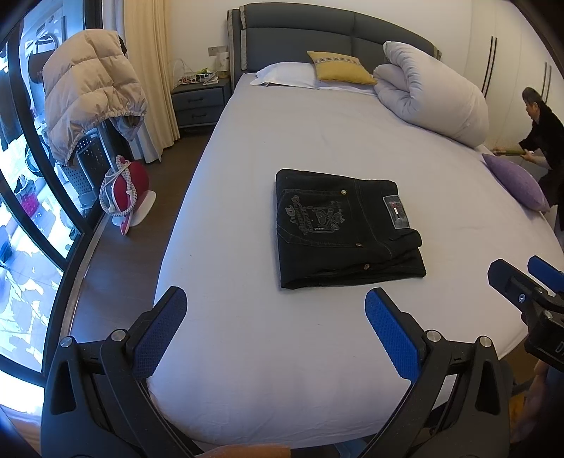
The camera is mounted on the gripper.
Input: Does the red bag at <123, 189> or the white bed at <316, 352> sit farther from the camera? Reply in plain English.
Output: The red bag is deeper.
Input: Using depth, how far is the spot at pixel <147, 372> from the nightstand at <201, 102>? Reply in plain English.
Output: 185.8 cm or so.
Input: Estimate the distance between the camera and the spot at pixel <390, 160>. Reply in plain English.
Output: It's about 55.8 cm away.
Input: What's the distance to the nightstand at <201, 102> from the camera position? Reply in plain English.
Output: About 146.9 cm from the camera.
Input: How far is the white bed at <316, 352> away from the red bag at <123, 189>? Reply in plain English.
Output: Straight line: 119.7 cm.
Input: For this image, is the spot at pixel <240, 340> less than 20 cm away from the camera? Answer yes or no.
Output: No.
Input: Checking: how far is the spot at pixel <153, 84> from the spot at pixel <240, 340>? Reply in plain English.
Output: My estimate is 167.8 cm.
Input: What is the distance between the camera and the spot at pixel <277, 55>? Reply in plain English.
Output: It's roughly 129.9 cm from the lens.
